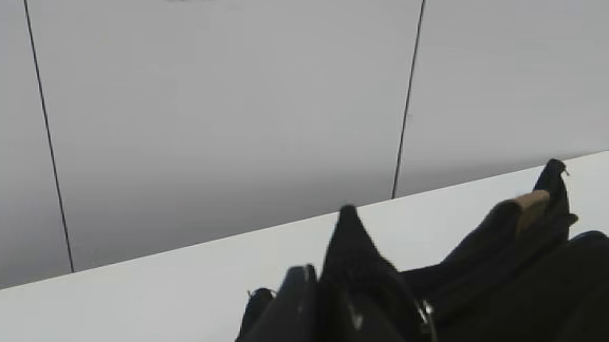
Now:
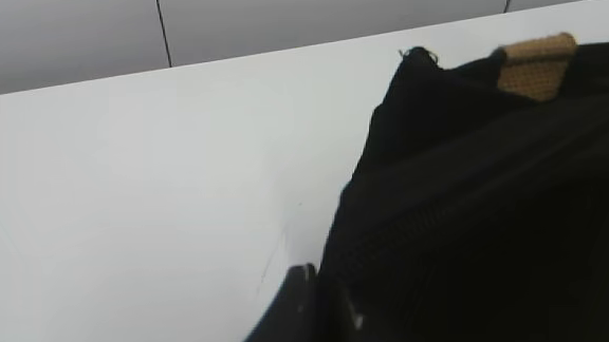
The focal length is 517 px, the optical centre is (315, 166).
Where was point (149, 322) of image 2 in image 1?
out of view
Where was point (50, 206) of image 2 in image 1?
out of view
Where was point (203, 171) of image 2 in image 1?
out of view
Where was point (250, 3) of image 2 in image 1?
[155, 201]
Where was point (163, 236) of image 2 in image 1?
out of view
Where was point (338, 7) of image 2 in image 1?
[242, 200]
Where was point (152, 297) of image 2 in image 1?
out of view
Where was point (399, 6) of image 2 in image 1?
[298, 196]
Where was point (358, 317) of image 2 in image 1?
on the gripper
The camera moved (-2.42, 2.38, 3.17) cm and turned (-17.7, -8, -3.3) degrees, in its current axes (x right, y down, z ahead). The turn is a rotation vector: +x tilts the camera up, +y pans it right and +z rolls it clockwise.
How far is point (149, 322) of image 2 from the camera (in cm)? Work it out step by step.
Same point in image 1: out of view, so can't triangulate
Depth by eye ≈ 31.2 cm
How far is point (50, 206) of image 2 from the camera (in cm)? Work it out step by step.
Same point in image 1: out of view, so can't triangulate
Depth by eye ≈ 37.7 cm
